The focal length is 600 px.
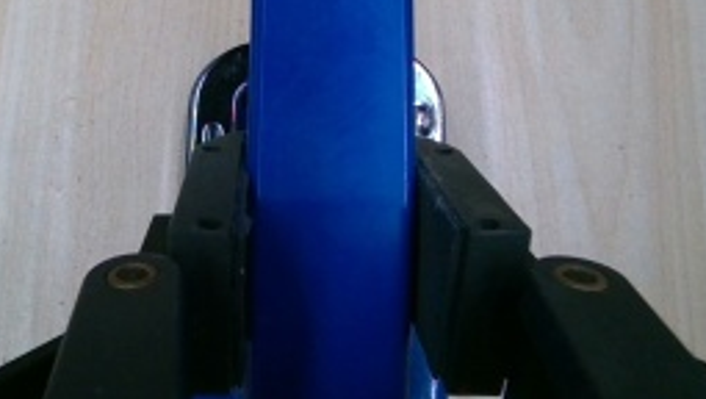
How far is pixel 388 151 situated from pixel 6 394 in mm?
56

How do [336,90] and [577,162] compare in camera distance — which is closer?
[336,90]

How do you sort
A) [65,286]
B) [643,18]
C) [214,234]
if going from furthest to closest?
[643,18] > [65,286] > [214,234]

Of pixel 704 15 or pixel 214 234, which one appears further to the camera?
pixel 704 15

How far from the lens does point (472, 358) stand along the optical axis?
8.2 centimetres

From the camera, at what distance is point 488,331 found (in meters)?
0.080

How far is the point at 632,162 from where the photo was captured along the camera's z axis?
14.6cm

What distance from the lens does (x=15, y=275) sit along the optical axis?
13.2 cm

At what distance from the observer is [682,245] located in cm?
14.3

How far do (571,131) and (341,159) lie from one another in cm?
8.2

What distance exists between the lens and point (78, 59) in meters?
0.142

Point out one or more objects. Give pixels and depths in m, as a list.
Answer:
- blue stapler [330,131]: 0.084 m

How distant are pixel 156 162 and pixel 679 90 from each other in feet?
0.410

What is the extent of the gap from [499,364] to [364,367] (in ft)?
0.060

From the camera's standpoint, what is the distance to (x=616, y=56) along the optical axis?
0.151 meters

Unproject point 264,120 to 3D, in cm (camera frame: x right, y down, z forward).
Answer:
(-1.3, -1.1, 8.3)

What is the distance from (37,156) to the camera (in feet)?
0.451

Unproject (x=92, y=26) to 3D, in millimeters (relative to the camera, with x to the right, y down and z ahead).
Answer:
(-66, -44, 144)
